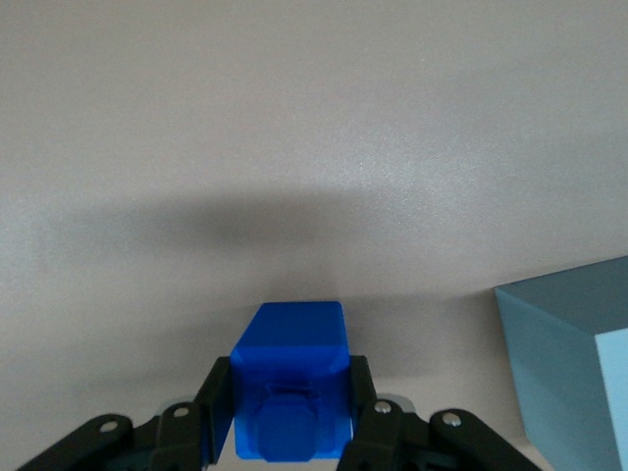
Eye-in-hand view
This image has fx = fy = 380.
> For this image, determine the depth of the spot at pixel [419, 142]. Give it in m. Tell me briefly.
Its depth is about 0.206 meters.
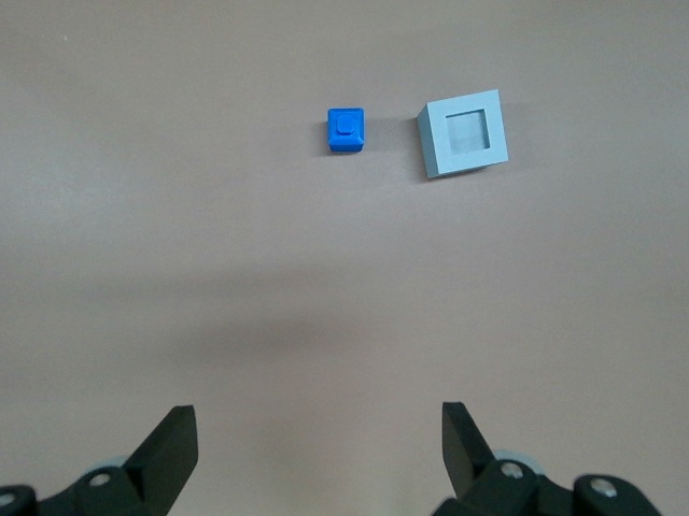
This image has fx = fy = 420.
> For this image, determine the depth of the spot at pixel [577, 209]. Give it in m. Tell me briefly.
Its depth is about 0.603 meters.
